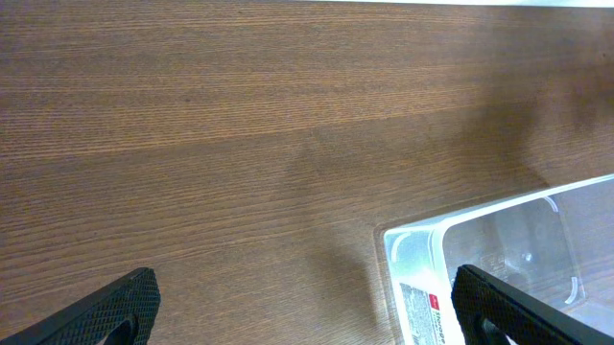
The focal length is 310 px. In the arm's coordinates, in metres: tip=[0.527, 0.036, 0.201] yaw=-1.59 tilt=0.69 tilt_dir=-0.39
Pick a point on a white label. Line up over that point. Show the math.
White label: pixel (420, 301)
Spot straight below the gripper: (240, 246)
Offset right in the image ≈ 0.159 m
Offset up in the image ≈ -0.047 m
Image right, in the arm's axes = (cos(yaw), sin(yaw)) = (cos(-1.59), sin(-1.59)) = (-0.019, -1.000)
Image up, in the arm's axes = (-sin(yaw), cos(yaw)) = (1.000, -0.019)
Move = offset right × image right + offset up × image up = 0.159 × (-0.019, -1.000) + (-0.047) × (1.000, -0.019) = (-0.050, -0.158) m
Goal = tip + move = (0.527, 0.036) + (-0.050, -0.158) = (0.477, -0.122) m
Length of the move = √((-0.050)² + (-0.158)²) = 0.166 m
Lined up before moving (within 0.02 m)? 0.166 ≥ 0.02, so no
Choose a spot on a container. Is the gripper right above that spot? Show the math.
Container: pixel (533, 236)
Spot straight below the gripper: (240, 246)
Offset right in the image ≈ 0.385 m
Offset up in the image ≈ 0.011 m
Image right, in the arm's axes = (cos(yaw), sin(yaw)) = (cos(-1.59), sin(-1.59)) = (-0.019, -1.000)
Image up, in the arm's axes = (-sin(yaw), cos(yaw)) = (1.000, -0.019)
Move = offset right × image right + offset up × image up = 0.385 × (-0.019, -1.000) + 0.011 × (1.000, -0.019) = (0.004, -0.385) m
Goal = tip + move = (0.527, 0.036) + (0.004, -0.385) = (0.531, -0.349) m
Length of the move = √(0.004² + (-0.385)²) = 0.385 m
Lined up (within 0.02 m)? 0.385 ≥ 0.02, so no
